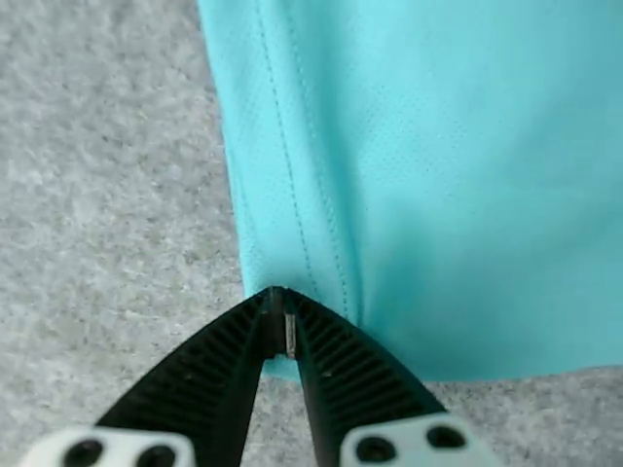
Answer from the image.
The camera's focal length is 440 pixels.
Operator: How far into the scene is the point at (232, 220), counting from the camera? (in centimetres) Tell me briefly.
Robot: About 12.3 centimeters.
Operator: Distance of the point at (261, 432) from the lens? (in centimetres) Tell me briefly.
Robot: 14.3 centimeters or so.
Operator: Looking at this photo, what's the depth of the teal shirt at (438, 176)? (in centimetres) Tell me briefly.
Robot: Around 11.4 centimeters.
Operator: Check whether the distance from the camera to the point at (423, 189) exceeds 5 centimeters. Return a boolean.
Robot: True
